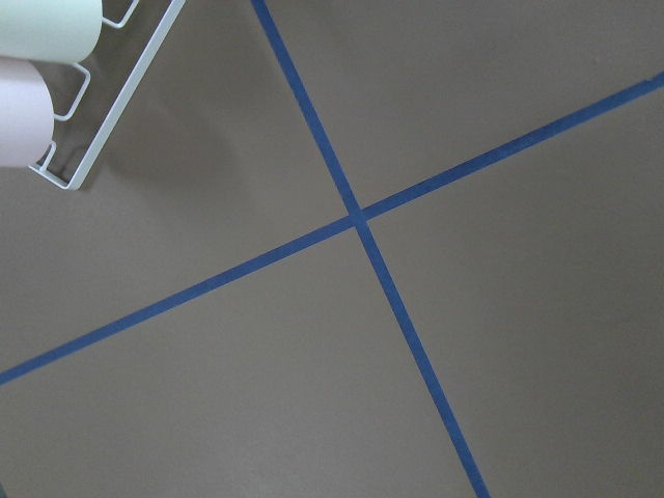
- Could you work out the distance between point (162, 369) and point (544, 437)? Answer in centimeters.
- 31.5 centimeters
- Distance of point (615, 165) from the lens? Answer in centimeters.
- 35.6 centimeters
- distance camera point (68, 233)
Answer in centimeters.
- 41.1 centimeters
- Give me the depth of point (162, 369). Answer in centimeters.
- 41.0 centimeters
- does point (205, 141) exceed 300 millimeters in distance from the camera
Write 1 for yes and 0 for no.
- 1
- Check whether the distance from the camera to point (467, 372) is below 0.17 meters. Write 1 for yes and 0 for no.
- 0
